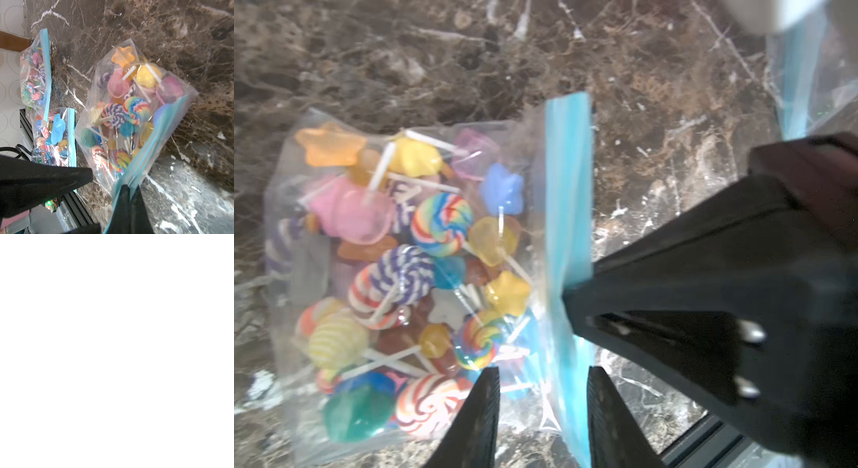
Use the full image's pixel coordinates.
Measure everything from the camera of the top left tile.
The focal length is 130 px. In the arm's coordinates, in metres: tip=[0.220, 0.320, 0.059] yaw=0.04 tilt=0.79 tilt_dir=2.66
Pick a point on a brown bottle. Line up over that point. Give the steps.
Brown bottle: at (2, 39)
Going straight down, the gripper lands at: (162, 166)
Gap right in the image ≈ -0.390 m
Gap up in the image ≈ 0.197 m
Image right, in the arm's axes = (cos(yaw), sin(yaw)) = (cos(0.04), sin(0.04)) = (0.999, 0.040)
Image up, in the arm's axes = (-sin(yaw), cos(yaw)) = (-0.040, 0.999)
Move = gap right * image right + gap up * image up = -0.390 * (0.999, 0.040) + 0.197 * (-0.040, 0.999) = (-0.397, 0.181) m
Target = tip + move = (0.220, 0.320) + (-0.397, 0.181) = (-0.177, 0.501) m
Length of the move = sqrt((-0.397)^2 + 0.181^2) = 0.436 m
Already lined up (within 0.02 m)? 0.436 >= 0.02, so no
